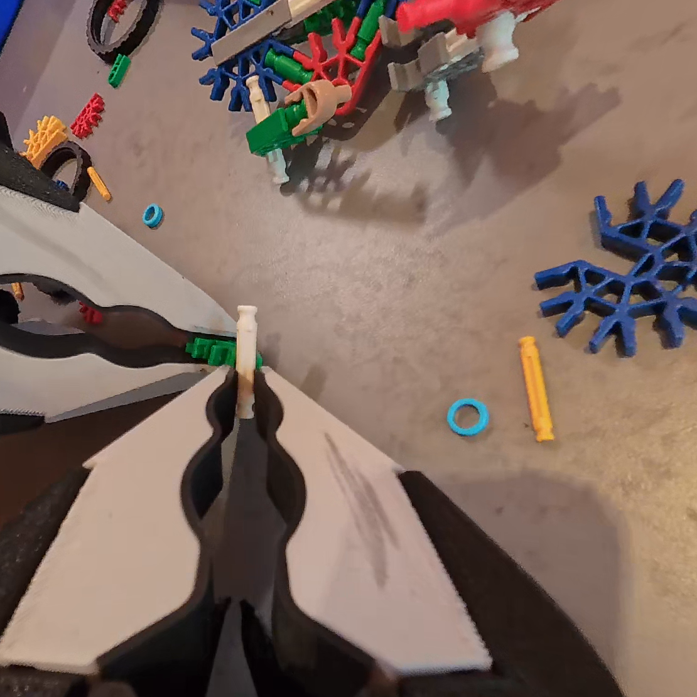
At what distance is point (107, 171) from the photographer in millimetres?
243

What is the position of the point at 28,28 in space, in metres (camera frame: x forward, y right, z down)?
(0.324, -0.208, -0.203)

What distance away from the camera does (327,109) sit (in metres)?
0.147

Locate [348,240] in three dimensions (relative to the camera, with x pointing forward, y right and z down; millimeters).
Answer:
(171, -3, -33)

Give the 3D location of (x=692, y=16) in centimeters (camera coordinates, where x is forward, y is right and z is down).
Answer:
(14.8, 7.5, -7.3)

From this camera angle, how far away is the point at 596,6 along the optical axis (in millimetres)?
159

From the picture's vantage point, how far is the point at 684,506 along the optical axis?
115 mm

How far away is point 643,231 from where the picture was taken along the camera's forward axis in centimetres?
13.0

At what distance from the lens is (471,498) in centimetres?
13.1

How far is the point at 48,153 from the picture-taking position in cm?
26.0

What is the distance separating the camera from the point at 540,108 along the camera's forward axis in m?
0.157

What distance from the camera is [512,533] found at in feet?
0.410
